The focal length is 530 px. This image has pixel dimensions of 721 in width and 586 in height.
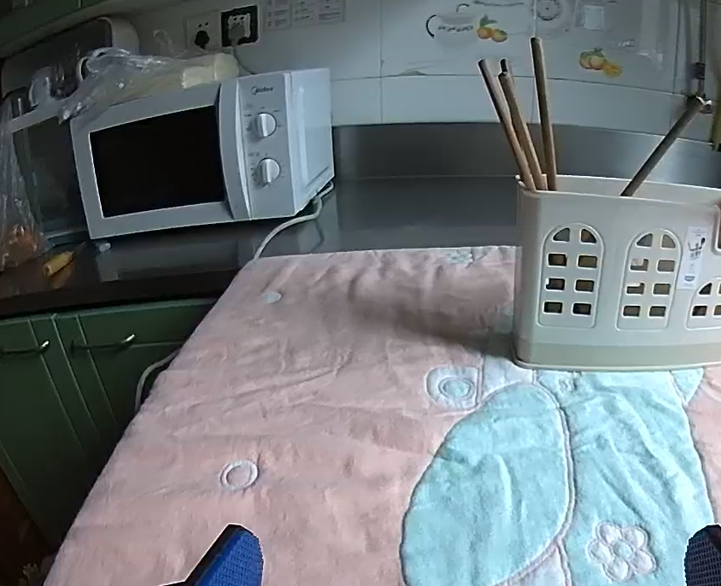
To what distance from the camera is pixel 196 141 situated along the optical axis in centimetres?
82.9

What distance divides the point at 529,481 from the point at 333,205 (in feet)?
2.417

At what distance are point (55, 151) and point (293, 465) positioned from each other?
39.37 inches

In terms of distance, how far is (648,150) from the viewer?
3.435ft

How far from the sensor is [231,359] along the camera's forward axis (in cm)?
45.4

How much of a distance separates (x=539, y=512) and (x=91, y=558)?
0.272 m

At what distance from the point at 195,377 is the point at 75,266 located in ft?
1.896

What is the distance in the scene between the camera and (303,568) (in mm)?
248

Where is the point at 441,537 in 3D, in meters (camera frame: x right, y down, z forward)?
(0.040, 0.130, 0.257)

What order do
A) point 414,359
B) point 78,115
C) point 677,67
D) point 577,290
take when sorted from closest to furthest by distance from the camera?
point 577,290
point 414,359
point 78,115
point 677,67

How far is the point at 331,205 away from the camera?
37.59 inches

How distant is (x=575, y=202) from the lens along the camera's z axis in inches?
13.30

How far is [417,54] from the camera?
1061 mm

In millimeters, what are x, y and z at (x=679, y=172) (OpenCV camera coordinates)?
(720, -311, 1049)

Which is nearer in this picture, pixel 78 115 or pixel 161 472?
pixel 161 472

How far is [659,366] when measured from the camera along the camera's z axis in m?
0.374

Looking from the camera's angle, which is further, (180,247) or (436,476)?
(180,247)

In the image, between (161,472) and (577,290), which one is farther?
(577,290)

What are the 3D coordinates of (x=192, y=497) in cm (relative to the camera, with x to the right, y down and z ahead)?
(-11.1, 12.2, 30.4)

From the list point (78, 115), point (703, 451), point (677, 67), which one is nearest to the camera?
point (703, 451)

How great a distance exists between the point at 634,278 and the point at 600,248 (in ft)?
0.122

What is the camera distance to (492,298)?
1.697ft

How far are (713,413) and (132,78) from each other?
96.8 centimetres
